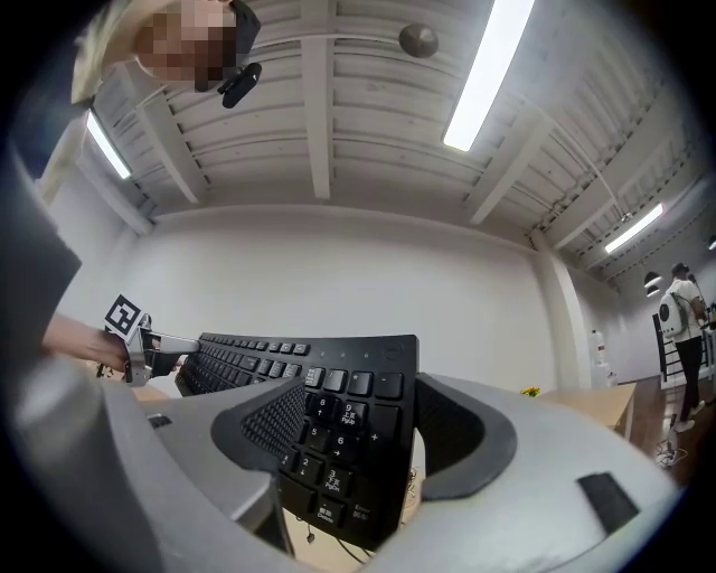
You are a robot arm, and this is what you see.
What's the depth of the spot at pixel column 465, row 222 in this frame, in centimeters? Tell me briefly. The spot at pixel column 465, row 222 lies at roughly 170.9 centimeters from the camera.
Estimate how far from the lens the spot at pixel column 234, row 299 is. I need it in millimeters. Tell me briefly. In camera coordinates, the spot at pixel column 234, row 299 has a depth of 1176 millimeters.
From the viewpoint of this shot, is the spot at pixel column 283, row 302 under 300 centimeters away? yes
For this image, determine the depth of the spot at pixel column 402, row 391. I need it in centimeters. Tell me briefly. The distance between the lens and the spot at pixel column 402, row 391 is 9.5 centimeters.
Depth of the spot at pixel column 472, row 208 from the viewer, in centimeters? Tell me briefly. The spot at pixel column 472, row 208 is at a depth of 161.5 centimeters.
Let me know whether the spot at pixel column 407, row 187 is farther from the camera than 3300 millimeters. no
